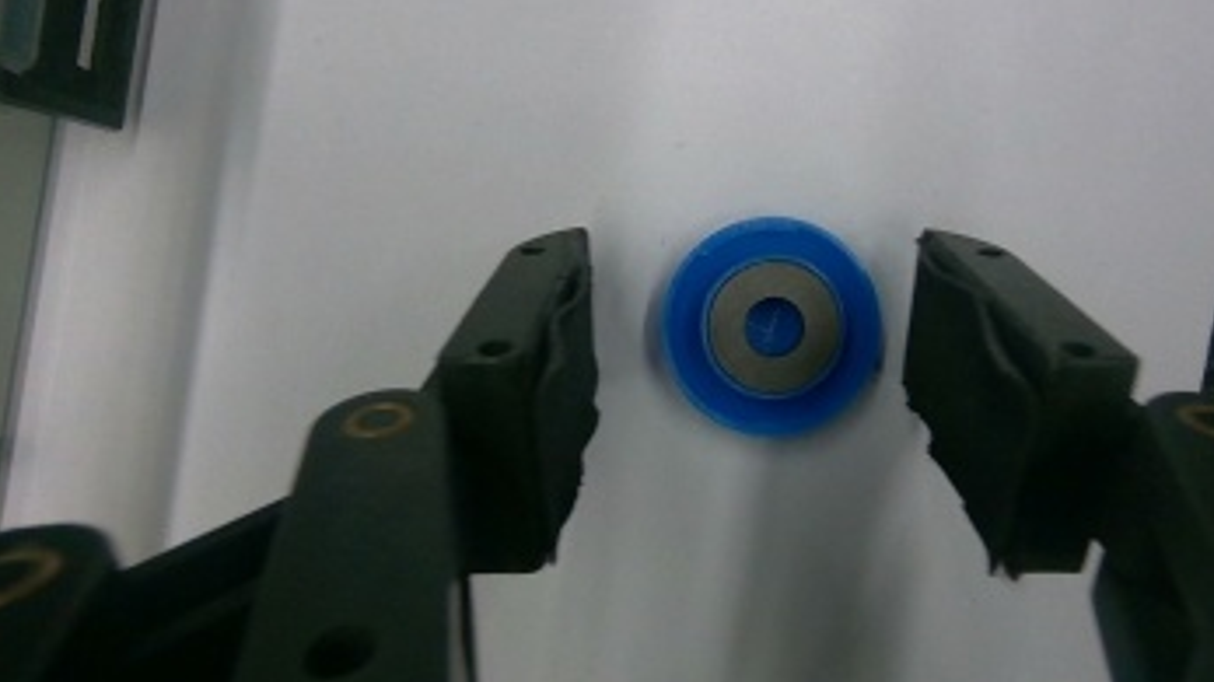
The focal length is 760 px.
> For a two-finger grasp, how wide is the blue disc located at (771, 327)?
~2.9 centimeters.
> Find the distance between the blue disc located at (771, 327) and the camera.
~10.3 centimeters.
